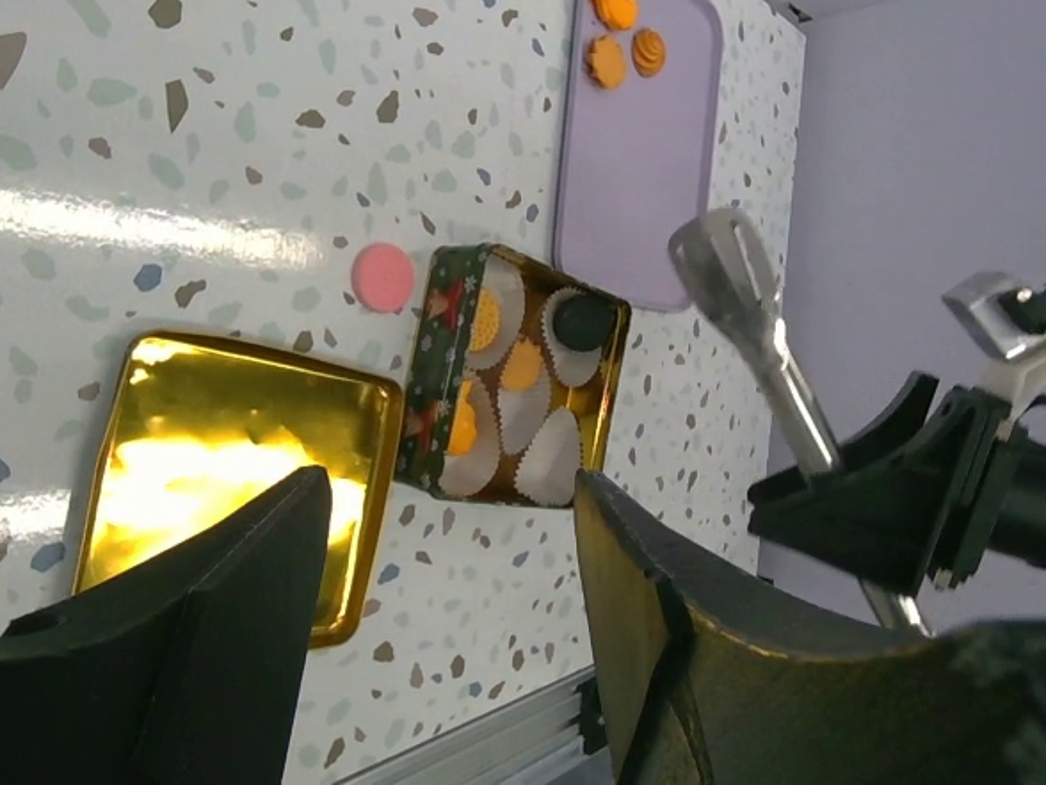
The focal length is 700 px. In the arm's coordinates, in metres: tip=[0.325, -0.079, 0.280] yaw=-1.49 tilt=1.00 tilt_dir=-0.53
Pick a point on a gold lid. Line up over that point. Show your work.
Gold lid: pixel (226, 465)
Spot straight below the gripper: (102, 377)
Gap right in the picture ≈ 0.063 m
Gap up in the picture ≈ -0.054 m
Picture right, in the arm's axes = (cos(yaw), sin(yaw)) = (cos(-1.49), sin(-1.49)) = (0.081, -0.997)
Picture up, in the arm's axes = (-sin(yaw), cos(yaw)) = (0.997, 0.081)
Move = gap right * picture right + gap up * picture up = 0.063 * (0.081, -0.997) + (-0.054) * (0.997, 0.081) = (-0.049, -0.067) m
New position = tip + move = (0.325, -0.079) + (-0.049, -0.067) = (0.276, -0.146) m
Length of the move = sqrt((-0.049)^2 + (-0.067)^2) = 0.083 m
Already lined up (within 0.02 m)? 0.083 >= 0.02, so no
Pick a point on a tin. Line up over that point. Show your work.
Tin: pixel (427, 387)
Spot straight below the gripper: (102, 377)
Gap right in the picture ≈ 0.188 m
Gap up in the picture ≈ -0.016 m
Picture right, in the arm's axes = (cos(yaw), sin(yaw)) = (cos(-1.49), sin(-1.49)) = (0.081, -0.997)
Picture up, in the arm's axes = (-sin(yaw), cos(yaw)) = (0.997, 0.081)
Move = gap right * picture right + gap up * picture up = 0.188 * (0.081, -0.997) + (-0.016) * (0.997, 0.081) = (-0.001, -0.189) m
New position = tip + move = (0.325, -0.079) + (-0.001, -0.189) = (0.324, -0.268) m
Length of the move = sqrt((-0.001)^2 + (-0.189)^2) = 0.189 m
Already lined up (within 0.02 m)? 0.189 >= 0.02, so no
